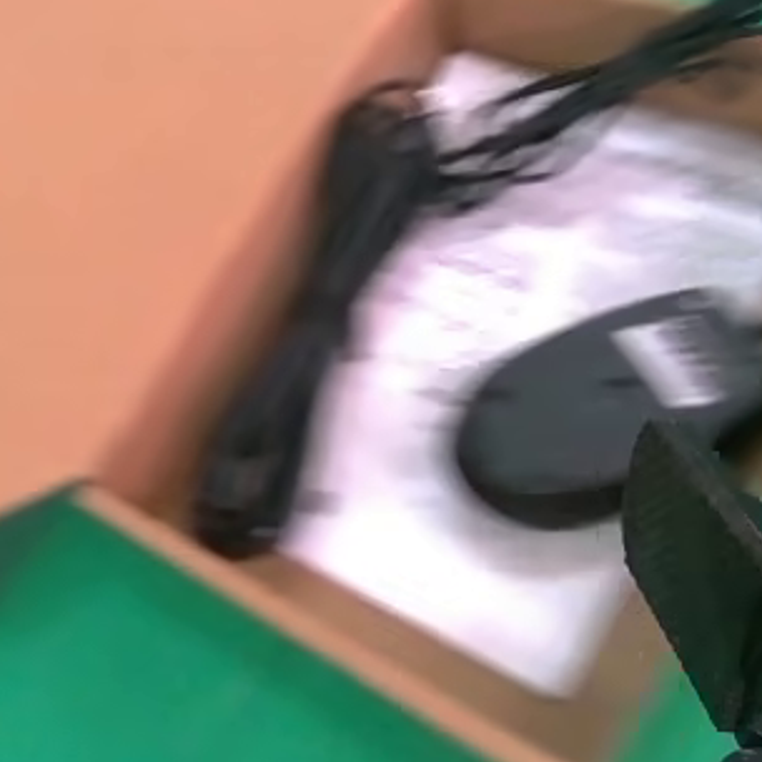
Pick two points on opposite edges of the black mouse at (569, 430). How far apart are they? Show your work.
True size ≈ 9.9 cm
Edges: (468, 488), (751, 327)
Size in pixels = √((751 - 468)² + (488 - 327)²) = 326 px
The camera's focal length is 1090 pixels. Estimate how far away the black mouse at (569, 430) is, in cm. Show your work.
Distance from the camera = focal length · true size / size in pixels = 1090 · 9.9 / 326 = 33.1 cm
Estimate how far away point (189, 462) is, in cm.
40.1
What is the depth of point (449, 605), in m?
0.353
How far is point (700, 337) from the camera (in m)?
0.336
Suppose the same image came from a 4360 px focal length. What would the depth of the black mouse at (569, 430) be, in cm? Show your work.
Distance from the camera = focal length · true size / size in pixels = 4360 · 9.9 / 326 = 132.4 cm
